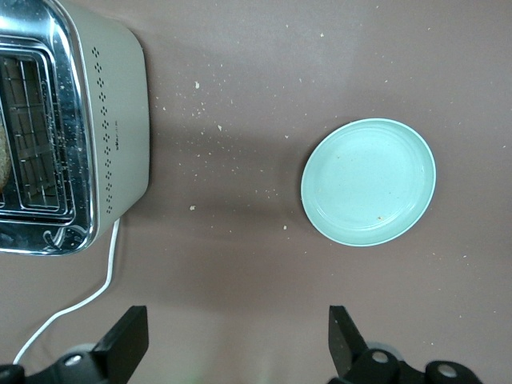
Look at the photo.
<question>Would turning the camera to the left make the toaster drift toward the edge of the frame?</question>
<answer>no</answer>
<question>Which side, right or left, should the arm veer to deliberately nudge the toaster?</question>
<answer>left</answer>
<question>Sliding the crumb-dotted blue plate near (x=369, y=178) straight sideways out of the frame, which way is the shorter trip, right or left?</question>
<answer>right</answer>
